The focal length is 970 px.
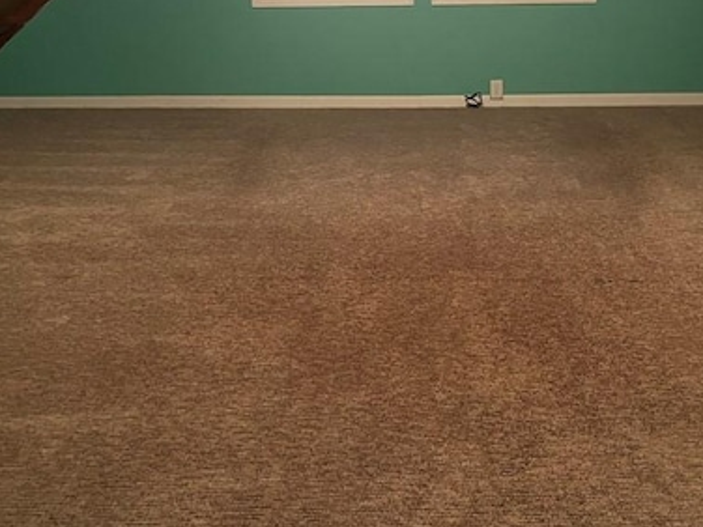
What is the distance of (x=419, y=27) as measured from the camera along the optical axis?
522cm

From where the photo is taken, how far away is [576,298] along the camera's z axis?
2.67 m

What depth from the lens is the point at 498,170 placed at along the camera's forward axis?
13.0 ft

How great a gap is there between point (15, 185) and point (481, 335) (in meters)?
2.23

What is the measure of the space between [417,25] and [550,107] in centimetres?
86

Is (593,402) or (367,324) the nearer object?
(593,402)

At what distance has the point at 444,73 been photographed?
528 centimetres

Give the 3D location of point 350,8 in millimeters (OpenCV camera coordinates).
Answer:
(-6, -1397, 5214)

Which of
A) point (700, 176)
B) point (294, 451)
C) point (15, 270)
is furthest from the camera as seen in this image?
point (700, 176)

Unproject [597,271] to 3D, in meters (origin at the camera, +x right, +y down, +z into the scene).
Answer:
(0.73, 0.02, 2.85)

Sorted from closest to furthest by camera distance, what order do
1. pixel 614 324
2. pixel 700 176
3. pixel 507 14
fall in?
pixel 614 324 < pixel 700 176 < pixel 507 14

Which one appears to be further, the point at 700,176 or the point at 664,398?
the point at 700,176

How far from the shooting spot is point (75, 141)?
15.2 feet

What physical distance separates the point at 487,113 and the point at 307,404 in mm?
3315

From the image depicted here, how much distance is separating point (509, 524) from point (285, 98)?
157 inches

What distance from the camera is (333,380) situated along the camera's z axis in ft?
7.37

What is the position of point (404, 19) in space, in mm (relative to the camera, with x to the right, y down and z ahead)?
(292, -1337, 5215)

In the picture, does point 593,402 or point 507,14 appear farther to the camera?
point 507,14

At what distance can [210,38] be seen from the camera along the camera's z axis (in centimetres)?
535

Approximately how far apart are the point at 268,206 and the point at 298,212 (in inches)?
5.4

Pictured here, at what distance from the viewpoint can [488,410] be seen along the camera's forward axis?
6.88 feet

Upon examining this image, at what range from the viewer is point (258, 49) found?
5337 mm

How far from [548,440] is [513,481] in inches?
6.8
